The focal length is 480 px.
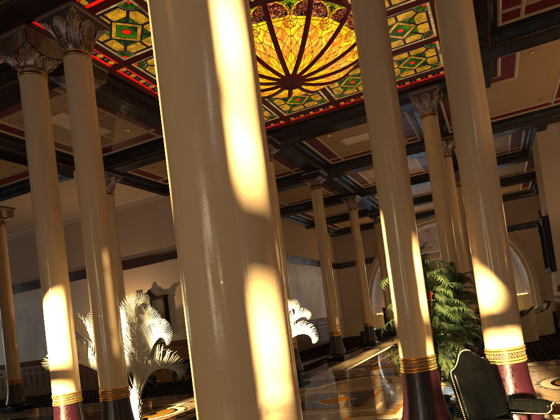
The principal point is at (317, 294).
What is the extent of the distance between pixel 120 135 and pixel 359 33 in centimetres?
783

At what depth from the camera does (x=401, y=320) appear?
472cm

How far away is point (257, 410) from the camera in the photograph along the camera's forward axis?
146 cm

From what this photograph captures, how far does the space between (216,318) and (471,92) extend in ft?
13.0

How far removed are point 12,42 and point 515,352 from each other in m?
7.44

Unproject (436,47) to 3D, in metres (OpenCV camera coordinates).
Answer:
(2.18, -4.69, 9.01)

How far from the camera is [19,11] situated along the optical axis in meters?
6.12

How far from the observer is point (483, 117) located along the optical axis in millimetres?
4460

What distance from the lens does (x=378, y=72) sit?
15.7ft

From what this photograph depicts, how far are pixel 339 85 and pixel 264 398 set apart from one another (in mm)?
9729

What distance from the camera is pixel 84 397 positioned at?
47.9ft

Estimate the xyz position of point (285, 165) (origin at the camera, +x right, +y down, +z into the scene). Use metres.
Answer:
(-1.05, -3.99, 14.66)

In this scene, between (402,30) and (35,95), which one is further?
(402,30)

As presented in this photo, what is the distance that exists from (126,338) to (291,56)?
5107 millimetres

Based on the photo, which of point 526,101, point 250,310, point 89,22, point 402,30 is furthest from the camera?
point 526,101

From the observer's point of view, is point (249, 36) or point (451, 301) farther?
point (451, 301)

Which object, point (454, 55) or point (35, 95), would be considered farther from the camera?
point (35, 95)

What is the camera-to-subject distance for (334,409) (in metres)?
7.31

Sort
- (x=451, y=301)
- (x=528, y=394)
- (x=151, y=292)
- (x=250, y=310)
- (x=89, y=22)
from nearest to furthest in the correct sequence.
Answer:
(x=250, y=310)
(x=528, y=394)
(x=451, y=301)
(x=89, y=22)
(x=151, y=292)

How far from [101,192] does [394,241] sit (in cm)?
400

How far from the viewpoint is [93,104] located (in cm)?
631

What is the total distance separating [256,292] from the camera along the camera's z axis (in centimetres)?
149

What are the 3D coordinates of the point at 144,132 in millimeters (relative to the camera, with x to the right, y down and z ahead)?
(-4002, -3718, 10868)
